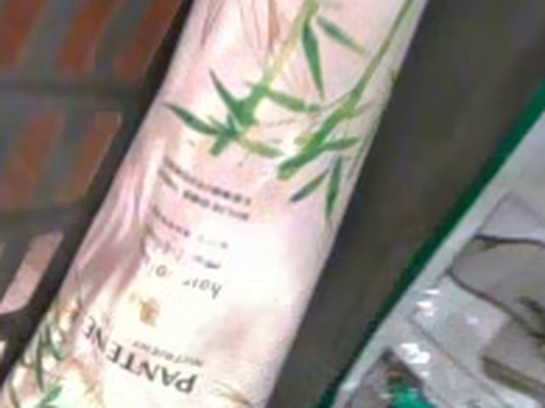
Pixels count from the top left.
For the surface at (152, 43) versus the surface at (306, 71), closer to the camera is the surface at (306, 71).
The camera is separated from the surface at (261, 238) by 20.7 cm.
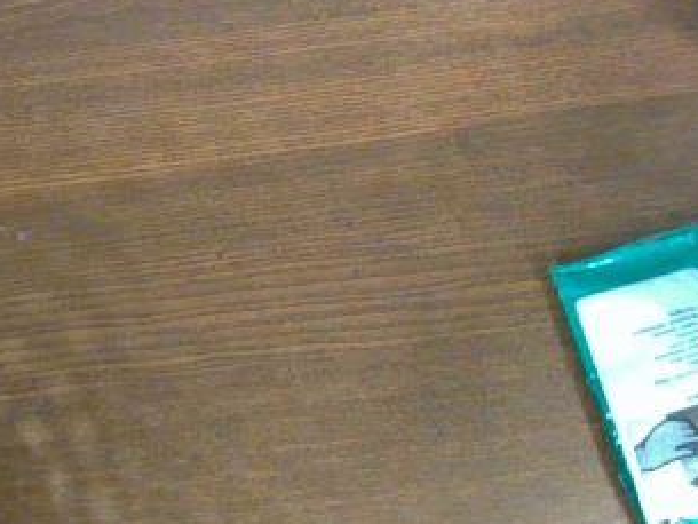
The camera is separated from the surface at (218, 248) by 38.0 cm.
